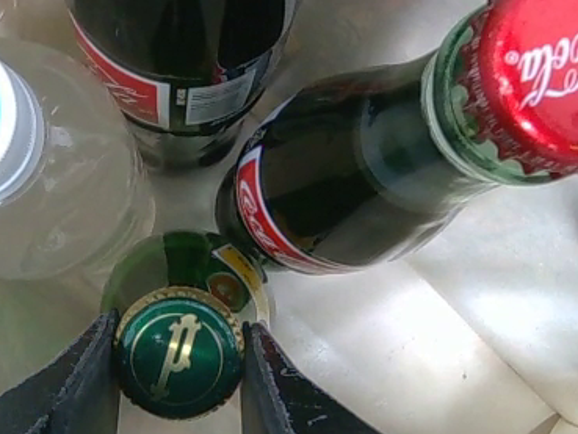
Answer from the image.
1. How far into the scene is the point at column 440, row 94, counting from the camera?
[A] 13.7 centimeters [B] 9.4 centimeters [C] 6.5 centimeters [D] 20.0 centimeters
B
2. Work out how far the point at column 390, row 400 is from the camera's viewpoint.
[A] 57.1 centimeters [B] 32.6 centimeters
B
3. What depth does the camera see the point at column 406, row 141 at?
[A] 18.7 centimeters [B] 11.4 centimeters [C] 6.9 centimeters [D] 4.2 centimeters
B
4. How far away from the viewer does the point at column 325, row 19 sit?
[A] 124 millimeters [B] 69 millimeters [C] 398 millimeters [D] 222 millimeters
D
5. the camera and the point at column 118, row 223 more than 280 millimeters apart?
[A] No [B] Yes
A
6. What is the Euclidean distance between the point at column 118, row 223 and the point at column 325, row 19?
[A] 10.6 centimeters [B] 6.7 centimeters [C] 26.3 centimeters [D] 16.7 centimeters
A
